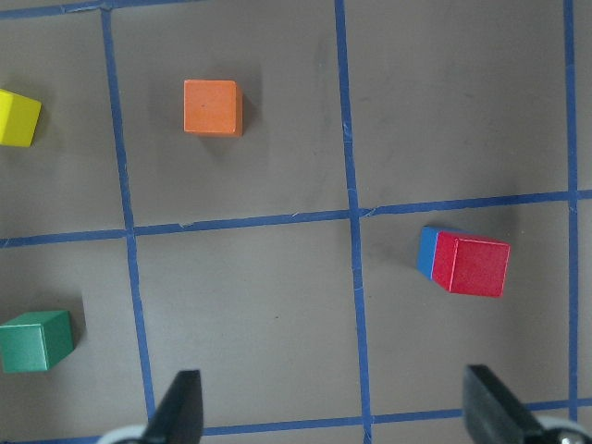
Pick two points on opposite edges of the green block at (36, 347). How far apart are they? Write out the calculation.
Real size ≈ 6.4 cm
Edges: (35, 311), (38, 371)
Apparent size = sqrt((38 - 35)^2 + (371 - 311)^2) = 60 px
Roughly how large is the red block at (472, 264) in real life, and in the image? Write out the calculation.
Real size ≈ 6.1 cm
Edges: (435, 259), (505, 270)
Apparent size = sqrt((505 - 435)^2 + (270 - 259)^2) = 71 px
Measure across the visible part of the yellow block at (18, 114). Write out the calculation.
Real size ≈ 5.0 cm
Edges: (16, 145), (20, 95)
Apparent size = sqrt((20 - 16)^2 + (145 - 95)^2) = 50 px
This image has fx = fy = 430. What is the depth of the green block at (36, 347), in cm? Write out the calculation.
Distance from the camera = focal length * real size / apparent size = 430 * 6.4 / 60 = 45.9 cm
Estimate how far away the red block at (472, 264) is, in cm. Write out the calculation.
Distance from the camera = focal length * real size / apparent size = 430 * 6.1 / 71 = 36.9 cm
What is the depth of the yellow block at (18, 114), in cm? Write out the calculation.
Distance from the camera = focal length * real size / apparent size = 430 * 5.0 / 50 = 43.0 cm
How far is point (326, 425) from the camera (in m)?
0.49
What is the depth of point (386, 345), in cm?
48.3
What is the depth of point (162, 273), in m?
0.47
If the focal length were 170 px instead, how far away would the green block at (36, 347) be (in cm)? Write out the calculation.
Distance from the camera = focal length * real size / apparent size = 170 * 6.4 / 60 = 18.1 cm
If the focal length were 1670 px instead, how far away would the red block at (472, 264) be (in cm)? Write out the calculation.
Distance from the camera = focal length * real size / apparent size = 1670 * 6.1 / 71 = 143.5 cm
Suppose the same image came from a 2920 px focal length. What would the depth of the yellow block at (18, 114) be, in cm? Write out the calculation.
Distance from the camera = focal length * real size / apparent size = 2920 * 5.0 / 50 = 292.0 cm
